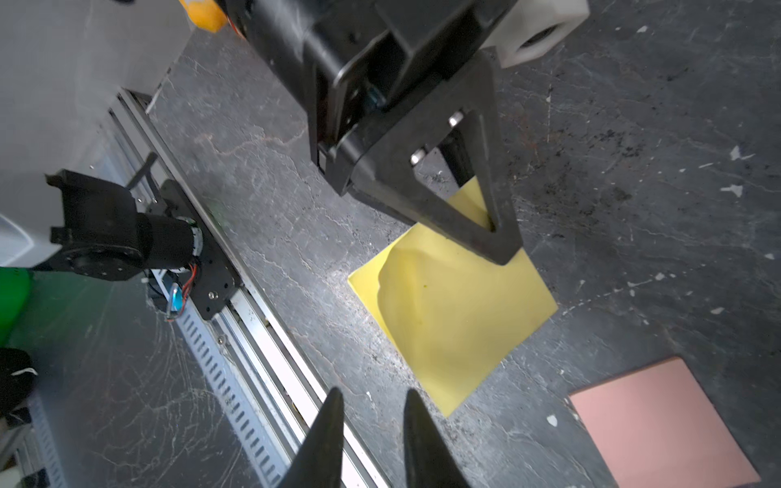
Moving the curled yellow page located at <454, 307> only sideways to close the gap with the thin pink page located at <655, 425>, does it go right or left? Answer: right
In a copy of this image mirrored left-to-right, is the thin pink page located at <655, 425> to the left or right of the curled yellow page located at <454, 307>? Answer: left
